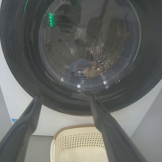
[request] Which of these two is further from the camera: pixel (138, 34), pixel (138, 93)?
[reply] pixel (138, 93)
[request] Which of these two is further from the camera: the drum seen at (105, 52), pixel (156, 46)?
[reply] the drum seen at (105, 52)
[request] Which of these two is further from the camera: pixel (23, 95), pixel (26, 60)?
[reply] pixel (23, 95)
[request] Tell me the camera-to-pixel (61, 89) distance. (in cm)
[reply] roughly 37.8 cm
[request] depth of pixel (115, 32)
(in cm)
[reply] roughly 33.0 cm
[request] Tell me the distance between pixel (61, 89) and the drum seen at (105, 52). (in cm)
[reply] roughly 19.0 cm
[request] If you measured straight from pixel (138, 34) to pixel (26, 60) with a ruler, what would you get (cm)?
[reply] roughly 32.5 cm
